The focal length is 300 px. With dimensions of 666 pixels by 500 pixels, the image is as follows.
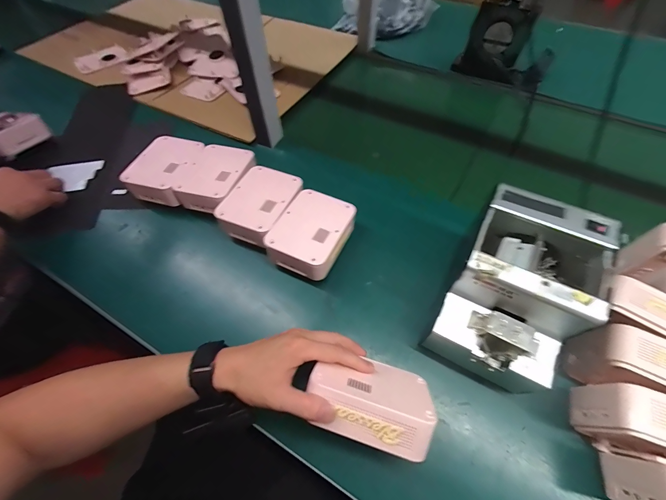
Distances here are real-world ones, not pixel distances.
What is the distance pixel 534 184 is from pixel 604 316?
37.7 cm

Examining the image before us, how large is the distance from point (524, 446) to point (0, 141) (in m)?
0.97

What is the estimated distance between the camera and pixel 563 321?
31.4 cm

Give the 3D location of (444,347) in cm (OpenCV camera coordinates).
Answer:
(14.5, 12.7, 38.7)

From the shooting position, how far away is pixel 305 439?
13.52 inches

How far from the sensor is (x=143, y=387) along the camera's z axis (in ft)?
1.00

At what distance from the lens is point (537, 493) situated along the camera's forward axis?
12.49 inches

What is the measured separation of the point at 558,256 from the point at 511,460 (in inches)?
9.33

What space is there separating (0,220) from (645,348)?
83.7cm

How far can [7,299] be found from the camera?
0.52m

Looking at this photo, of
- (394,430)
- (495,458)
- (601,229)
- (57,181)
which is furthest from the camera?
(57,181)

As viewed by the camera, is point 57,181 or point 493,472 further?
point 57,181

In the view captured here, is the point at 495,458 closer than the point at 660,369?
No

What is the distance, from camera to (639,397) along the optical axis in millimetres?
277

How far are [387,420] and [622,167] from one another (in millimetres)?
854

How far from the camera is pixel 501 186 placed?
1.119ft

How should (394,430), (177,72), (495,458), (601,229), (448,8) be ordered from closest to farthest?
1. (394,430)
2. (601,229)
3. (495,458)
4. (177,72)
5. (448,8)

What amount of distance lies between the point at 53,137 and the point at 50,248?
260mm

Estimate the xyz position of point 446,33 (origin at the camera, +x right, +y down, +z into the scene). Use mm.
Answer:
(379, -723, 991)

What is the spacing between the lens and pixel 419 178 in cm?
57.4

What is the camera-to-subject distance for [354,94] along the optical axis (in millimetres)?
850

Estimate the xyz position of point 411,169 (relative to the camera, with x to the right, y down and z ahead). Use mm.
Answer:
(153, -157, 577)

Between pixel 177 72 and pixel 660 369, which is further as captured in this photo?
pixel 177 72
